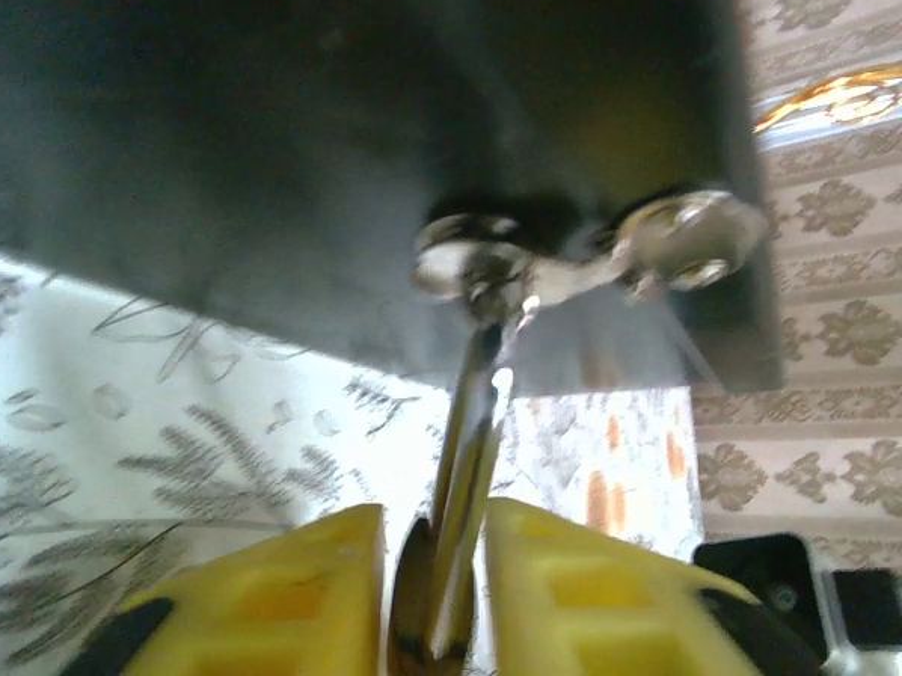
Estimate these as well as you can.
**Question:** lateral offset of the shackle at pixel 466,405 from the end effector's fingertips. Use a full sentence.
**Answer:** Laterally, the shackle at pixel 466,405 lies away from the gripper tips by 4 mm right.

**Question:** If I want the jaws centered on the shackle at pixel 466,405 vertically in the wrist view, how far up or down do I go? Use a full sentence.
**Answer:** Measured in the wrist cam image, the shackle at pixel 466,405's vertical distance from the end effector's aim line is 29 mm up.

